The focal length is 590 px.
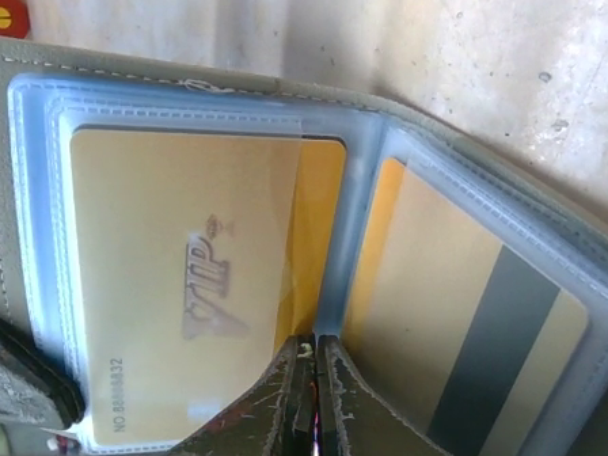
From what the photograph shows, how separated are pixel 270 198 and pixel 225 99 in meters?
0.023

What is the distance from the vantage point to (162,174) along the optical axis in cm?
11.8

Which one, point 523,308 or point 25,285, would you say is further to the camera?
point 25,285

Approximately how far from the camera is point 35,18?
0.988 ft

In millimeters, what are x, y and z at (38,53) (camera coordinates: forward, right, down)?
(110, -48, -31)

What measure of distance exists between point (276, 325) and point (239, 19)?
85 mm

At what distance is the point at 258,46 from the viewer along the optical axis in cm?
16.2

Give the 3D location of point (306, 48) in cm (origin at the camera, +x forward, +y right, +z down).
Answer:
(14.6, 0.1, -4.4)

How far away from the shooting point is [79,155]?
11.3 cm

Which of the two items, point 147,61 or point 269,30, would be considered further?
point 269,30

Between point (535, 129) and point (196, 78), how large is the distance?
0.063 metres

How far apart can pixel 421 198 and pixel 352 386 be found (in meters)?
0.039

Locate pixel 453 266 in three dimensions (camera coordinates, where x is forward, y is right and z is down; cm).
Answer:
(11.3, 2.9, 0.8)

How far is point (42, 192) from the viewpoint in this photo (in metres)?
0.119

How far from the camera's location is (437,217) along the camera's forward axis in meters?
0.114

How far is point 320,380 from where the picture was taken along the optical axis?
0.112 metres

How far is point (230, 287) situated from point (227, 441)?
0.183ft

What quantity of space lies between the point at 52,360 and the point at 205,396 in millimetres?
38

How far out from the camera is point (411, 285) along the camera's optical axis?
124mm

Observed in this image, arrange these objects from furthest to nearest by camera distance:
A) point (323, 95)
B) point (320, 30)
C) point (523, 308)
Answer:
point (320, 30) > point (323, 95) > point (523, 308)

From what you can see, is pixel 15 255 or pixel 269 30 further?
pixel 269 30

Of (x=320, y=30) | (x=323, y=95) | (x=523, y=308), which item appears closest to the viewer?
(x=523, y=308)

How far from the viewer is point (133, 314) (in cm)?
13.3
